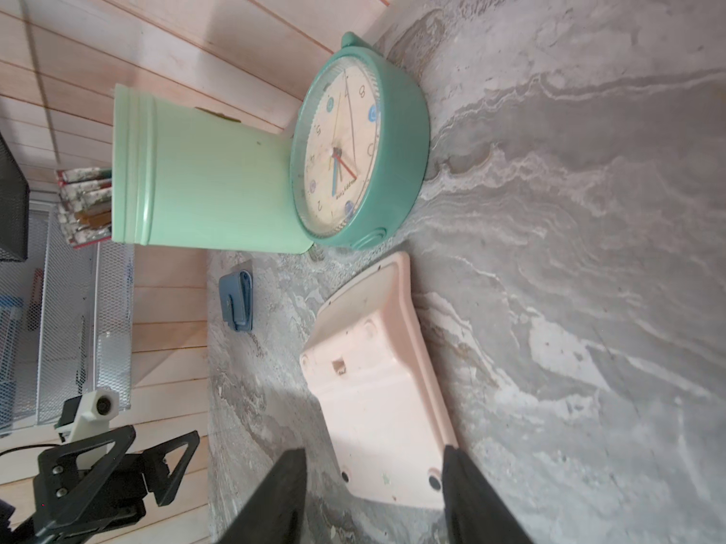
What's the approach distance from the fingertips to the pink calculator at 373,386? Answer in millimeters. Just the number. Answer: 93
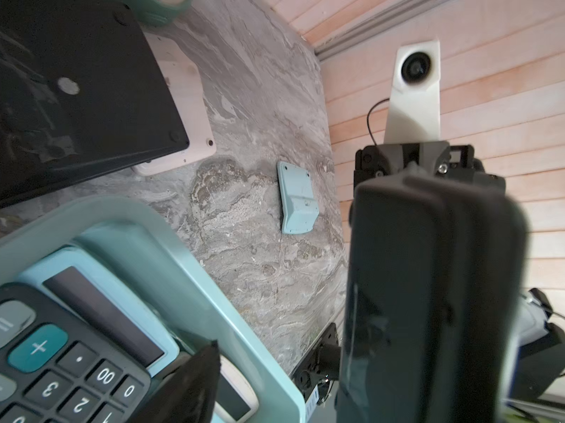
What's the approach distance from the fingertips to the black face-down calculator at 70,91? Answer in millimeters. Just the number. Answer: 150
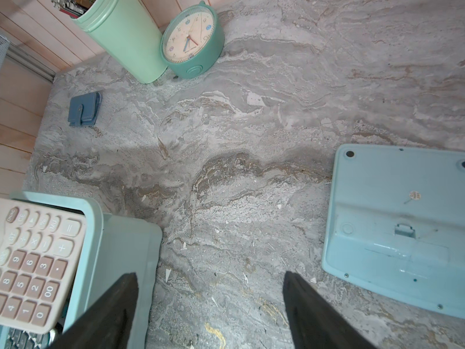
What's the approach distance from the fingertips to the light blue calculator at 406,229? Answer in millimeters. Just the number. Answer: 82
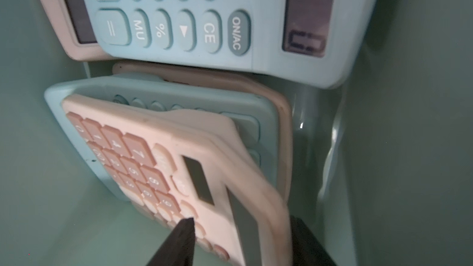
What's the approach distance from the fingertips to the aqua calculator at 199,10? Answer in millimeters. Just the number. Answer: 39
